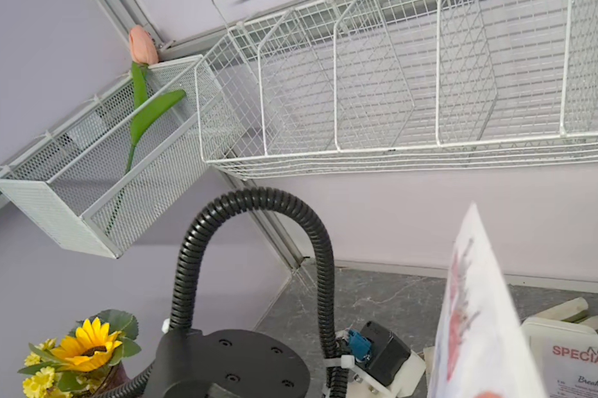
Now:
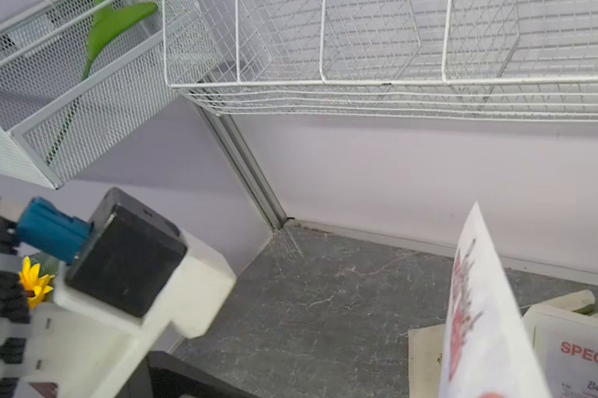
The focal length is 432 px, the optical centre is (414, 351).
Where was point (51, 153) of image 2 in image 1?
[109, 227]
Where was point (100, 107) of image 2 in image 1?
[145, 183]
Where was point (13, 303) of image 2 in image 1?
moved
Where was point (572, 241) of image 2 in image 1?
[562, 256]
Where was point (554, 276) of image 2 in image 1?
[550, 287]
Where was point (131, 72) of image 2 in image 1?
[170, 153]
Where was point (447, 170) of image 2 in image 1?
[446, 204]
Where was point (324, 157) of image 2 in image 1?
[335, 202]
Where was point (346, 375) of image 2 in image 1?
hidden
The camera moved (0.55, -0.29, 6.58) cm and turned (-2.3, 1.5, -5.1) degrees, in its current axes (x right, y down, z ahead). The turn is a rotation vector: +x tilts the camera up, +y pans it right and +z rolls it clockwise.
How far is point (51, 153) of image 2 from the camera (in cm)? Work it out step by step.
In image 1: (109, 227)
Lens distortion: small, but non-square pixels can throw off triangulation
Depth ≈ 44.2 cm
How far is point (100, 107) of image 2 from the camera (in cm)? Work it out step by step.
In image 1: (145, 183)
Lens distortion: small, but non-square pixels can throw off triangulation
Depth ≈ 46.8 cm
